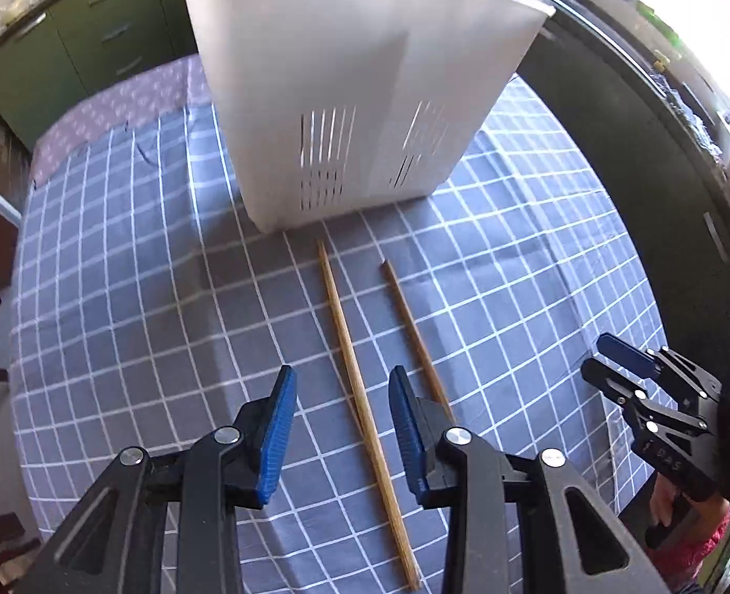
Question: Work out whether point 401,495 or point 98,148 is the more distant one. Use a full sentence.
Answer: Out of point 401,495 and point 98,148, the one further from the camera is point 98,148.

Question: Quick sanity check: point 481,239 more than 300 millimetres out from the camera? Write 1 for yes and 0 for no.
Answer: 0

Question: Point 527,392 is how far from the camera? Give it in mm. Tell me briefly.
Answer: The camera's distance to point 527,392 comes out to 193 millimetres.

